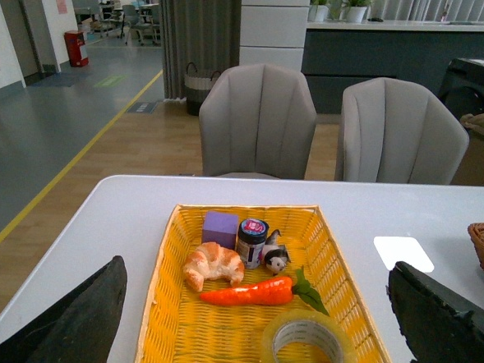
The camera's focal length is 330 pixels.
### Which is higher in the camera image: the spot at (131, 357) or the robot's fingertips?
the robot's fingertips

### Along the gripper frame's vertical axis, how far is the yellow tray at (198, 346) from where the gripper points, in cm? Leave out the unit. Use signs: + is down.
31.3

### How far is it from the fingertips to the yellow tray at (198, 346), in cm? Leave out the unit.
37.4

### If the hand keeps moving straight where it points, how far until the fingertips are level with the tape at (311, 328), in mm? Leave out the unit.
202

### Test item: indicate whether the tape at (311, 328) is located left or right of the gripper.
right

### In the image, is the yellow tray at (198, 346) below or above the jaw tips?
below

